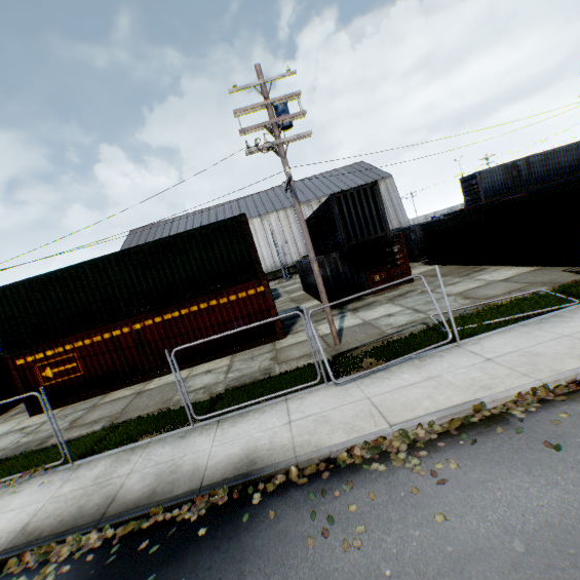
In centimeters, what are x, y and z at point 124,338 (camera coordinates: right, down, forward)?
(-756, 222, 1469)

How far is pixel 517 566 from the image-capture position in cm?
347

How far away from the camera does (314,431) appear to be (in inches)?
266

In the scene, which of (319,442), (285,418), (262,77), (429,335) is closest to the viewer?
(319,442)

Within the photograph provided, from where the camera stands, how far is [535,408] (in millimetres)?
5888

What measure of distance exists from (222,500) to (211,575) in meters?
1.43

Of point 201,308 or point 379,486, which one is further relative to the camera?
point 201,308

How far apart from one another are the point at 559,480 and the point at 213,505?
17.2 feet

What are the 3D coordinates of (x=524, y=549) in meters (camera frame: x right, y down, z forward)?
(2.56, 2.86, 3.61)

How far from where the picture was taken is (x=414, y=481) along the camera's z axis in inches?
196

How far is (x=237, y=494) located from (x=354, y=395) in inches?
134

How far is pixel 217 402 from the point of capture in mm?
9786

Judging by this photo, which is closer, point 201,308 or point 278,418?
point 278,418

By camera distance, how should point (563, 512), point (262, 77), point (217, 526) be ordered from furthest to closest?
point (262, 77)
point (217, 526)
point (563, 512)

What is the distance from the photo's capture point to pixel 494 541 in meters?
3.78

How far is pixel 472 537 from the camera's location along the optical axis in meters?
3.90

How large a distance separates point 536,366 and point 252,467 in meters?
6.06

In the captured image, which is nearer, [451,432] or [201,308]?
[451,432]

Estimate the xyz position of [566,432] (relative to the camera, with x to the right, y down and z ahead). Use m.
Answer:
(4.23, 2.20, 5.12)

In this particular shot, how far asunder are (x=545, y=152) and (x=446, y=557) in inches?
1523

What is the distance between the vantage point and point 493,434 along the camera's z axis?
551 centimetres

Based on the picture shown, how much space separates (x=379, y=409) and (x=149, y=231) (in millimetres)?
62178

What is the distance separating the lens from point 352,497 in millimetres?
5002
